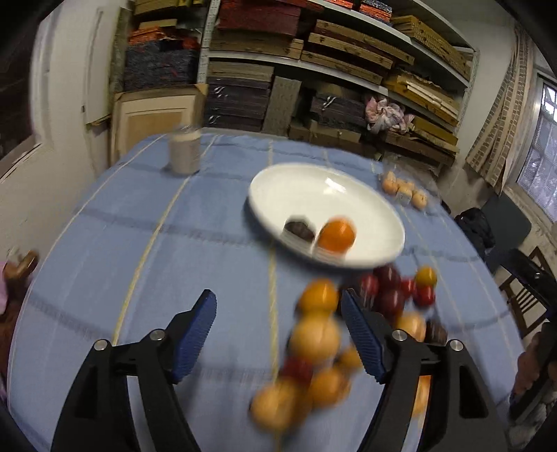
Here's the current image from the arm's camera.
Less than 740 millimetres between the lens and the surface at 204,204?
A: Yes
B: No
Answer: A: Yes
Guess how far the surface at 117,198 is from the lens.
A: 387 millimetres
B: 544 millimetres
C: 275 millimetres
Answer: C: 275 millimetres
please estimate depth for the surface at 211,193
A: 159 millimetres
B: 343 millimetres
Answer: B: 343 millimetres
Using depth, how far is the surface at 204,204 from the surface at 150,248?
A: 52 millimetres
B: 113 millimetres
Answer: B: 113 millimetres
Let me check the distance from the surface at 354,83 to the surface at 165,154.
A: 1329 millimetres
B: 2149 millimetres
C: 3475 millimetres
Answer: A: 1329 millimetres
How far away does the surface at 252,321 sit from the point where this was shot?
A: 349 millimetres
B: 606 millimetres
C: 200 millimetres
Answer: C: 200 millimetres
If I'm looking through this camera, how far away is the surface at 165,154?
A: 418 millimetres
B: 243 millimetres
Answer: A: 418 millimetres
